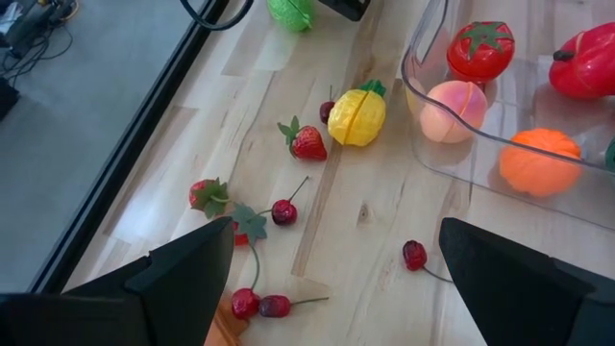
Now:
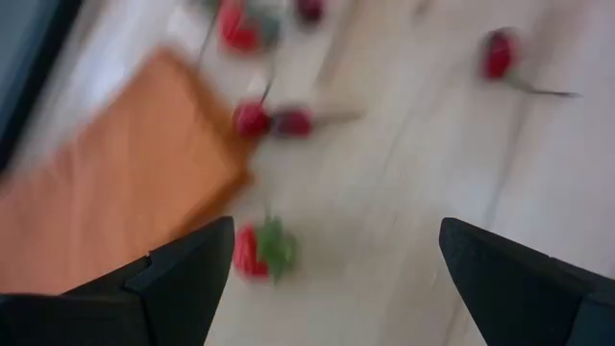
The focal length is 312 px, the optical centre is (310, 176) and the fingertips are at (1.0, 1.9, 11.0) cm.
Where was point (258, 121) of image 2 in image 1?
[249, 305]
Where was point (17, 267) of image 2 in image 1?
out of view
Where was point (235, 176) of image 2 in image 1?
out of view
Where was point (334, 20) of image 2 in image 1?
[304, 223]
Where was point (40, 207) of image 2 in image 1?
out of view
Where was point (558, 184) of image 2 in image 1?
out of view
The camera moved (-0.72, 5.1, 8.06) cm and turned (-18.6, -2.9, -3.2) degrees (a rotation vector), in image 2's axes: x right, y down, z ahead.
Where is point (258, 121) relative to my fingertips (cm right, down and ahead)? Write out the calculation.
Same point in image 1: (249, 305)
Lens distortion: small
Without the rotation = (249, 305) rotated by (18.6, 2.9, 3.2) degrees = (265, 194)
Parallax in y = 194 − 121 = 73 px
Pixels from centre = 194 − 176 = 18 px
Depth = (focal length × move down − pixels from centre × move ahead) / parallax = (312 × 5.1 − 18 × 8.06) / 73 = (1591.2 − 145.08) / 73 = 1446.12 / 73 = 19.8 cm
Right of the camera = (x − centre x) × depth / focal length = (258 − 310) × 19.8 / 312 = -3.3 cm
Down from the camera = (y − centre y) × depth / focal length = (121 − 176) × 19.8 / 312 = -3.5 cm
From the fingertips = (right, down, depth) − fingertips = (-3.3, -3.5, 19.8) − (1.0, 1.9, 11.0) = (-4.3, -5.4, 8.8) cm
Would closing now pinch that exact spot? no
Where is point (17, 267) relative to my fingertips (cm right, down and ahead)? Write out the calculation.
Same point in image 1: out of view, so can't triangulate
Depth ≈ 22.6 cm
Right of the camera ≈ -21.4 cm
Down from the camera ≈ 6.7 cm
From the fingertips = (right, down, depth) − fingertips = (-21.4, 6.7, 22.6) − (1.0, 1.9, 11.0) = (-22.4, 4.8, 11.6) cm
Would closing now pinch that exact spot? no
